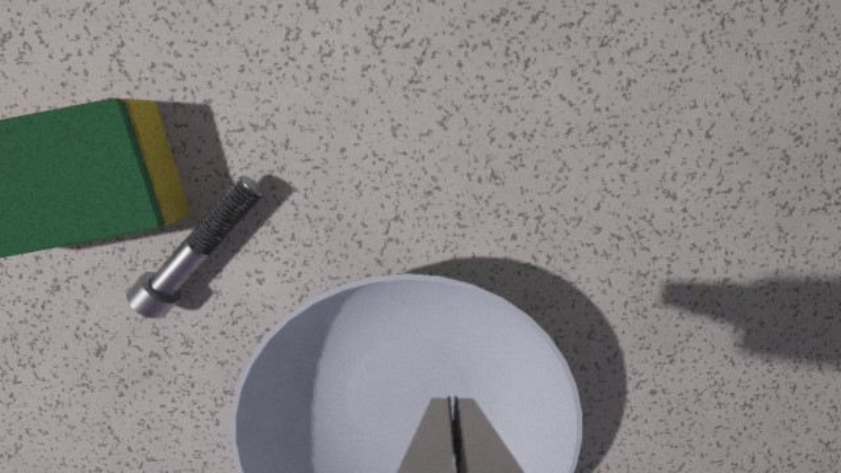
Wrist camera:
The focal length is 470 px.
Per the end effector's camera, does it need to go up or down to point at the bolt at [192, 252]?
up

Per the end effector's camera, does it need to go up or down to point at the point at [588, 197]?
up

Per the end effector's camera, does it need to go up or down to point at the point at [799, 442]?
down

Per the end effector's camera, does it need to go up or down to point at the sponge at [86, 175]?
up

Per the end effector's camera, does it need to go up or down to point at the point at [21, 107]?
up

